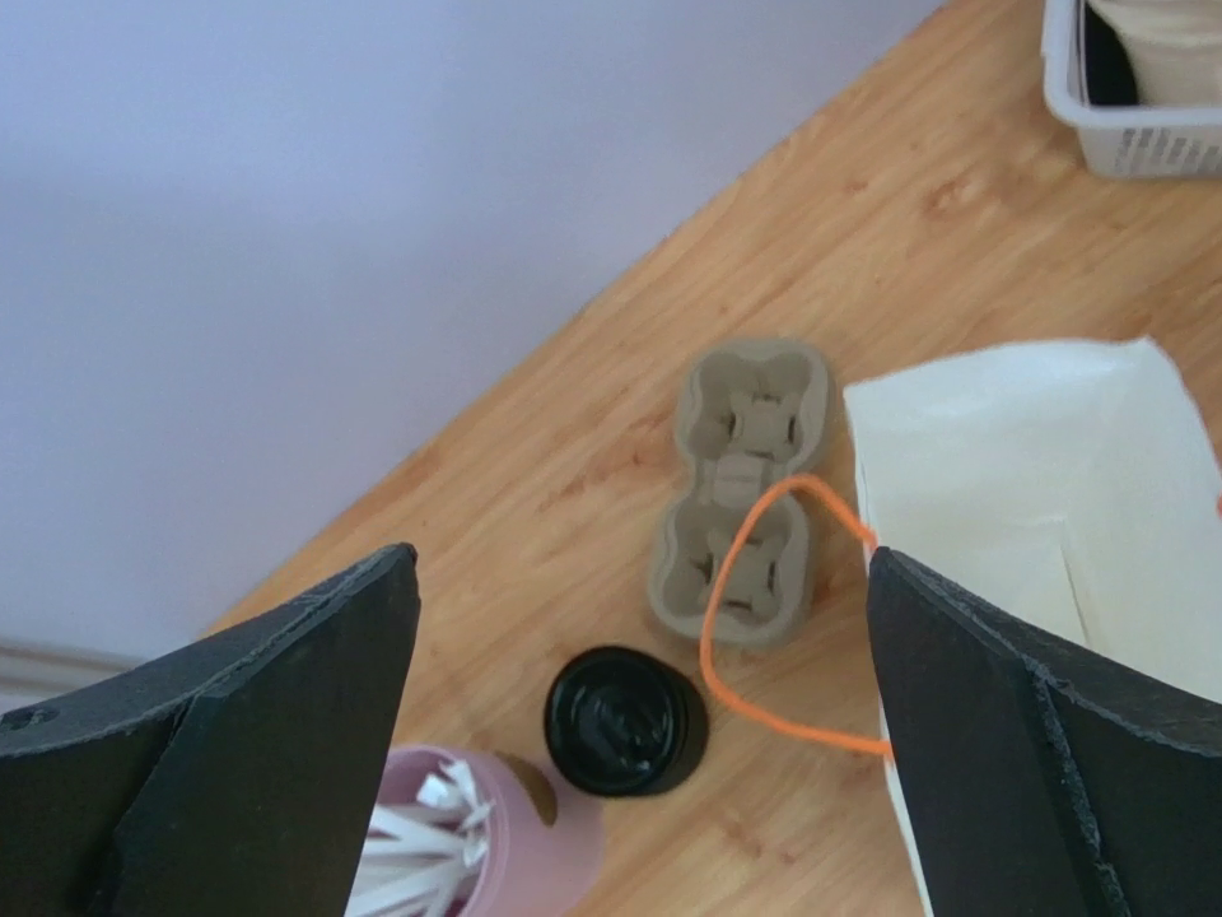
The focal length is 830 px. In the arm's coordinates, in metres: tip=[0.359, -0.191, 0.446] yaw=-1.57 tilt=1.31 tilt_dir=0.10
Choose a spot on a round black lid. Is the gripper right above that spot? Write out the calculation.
Round black lid: pixel (625, 711)
Spot straight below the gripper: (881, 759)
Offset right in the image ≈ -0.144 m
Offset up in the image ≈ 0.025 m
Image right, in the arm's axes = (cos(yaw), sin(yaw)) = (cos(-1.57), sin(-1.57)) = (0.001, -1.000)
Image up, in the arm's axes = (-sin(yaw), cos(yaw)) = (1.000, 0.001)
Move = offset right * image right + offset up * image up = -0.144 * (0.001, -1.000) + 0.025 * (1.000, 0.001) = (0.025, 0.144) m
New position = tip + move = (0.359, -0.191) + (0.025, 0.144) = (0.384, -0.047) m
Distance to move = sqrt(0.025^2 + 0.144^2) = 0.146 m
Lined up (within 0.02 m)? 0.146 >= 0.02, so no
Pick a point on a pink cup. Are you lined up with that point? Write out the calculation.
Pink cup: pixel (546, 842)
Spot straight below the gripper: (881, 759)
Offset right in the image ≈ -0.190 m
Offset up in the image ≈ -0.050 m
Image right, in the arm's axes = (cos(yaw), sin(yaw)) = (cos(-1.57), sin(-1.57)) = (0.001, -1.000)
Image up, in the arm's axes = (-sin(yaw), cos(yaw)) = (1.000, 0.001)
Move = offset right * image right + offset up * image up = -0.190 * (0.001, -1.000) + (-0.050) * (1.000, 0.001) = (-0.050, 0.190) m
New position = tip + move = (0.359, -0.191) + (-0.050, 0.190) = (0.309, -0.001) m
Distance to move = sqrt((-0.050)^2 + 0.190^2) = 0.196 m
Lined up (within 0.02 m)? 0.196 >= 0.02, so no
